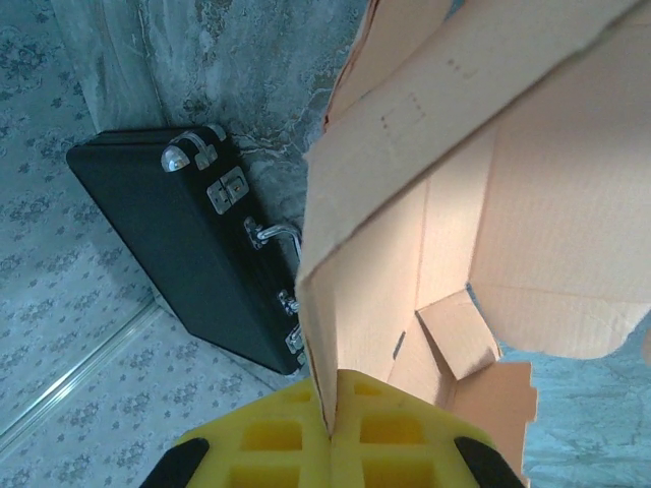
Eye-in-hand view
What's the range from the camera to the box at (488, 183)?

18.5 cm

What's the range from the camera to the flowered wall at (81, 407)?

71.7 cm

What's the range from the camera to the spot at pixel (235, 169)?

34.6 cm

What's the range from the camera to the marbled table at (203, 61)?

30.8 cm

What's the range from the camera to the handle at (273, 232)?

36.6 cm

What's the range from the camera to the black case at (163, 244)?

41.2 cm

